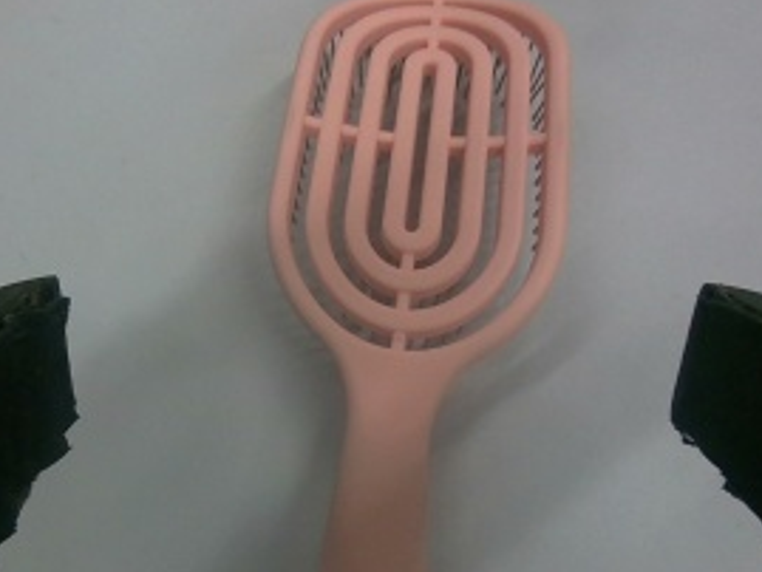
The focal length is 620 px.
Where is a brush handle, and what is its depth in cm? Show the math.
Position in the image: (375, 545)
Edges: (335, 501), (425, 509)
Span in the image = √((425 − 335)² + (509 − 501)²) = 90 px
True span ≈ 2.0 cm
Distance = focal length × true span / span in the image = 620 × 2.0 / 90 = 13.8 cm
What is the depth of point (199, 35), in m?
0.225
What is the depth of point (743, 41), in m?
0.193
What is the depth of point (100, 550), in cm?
16.7
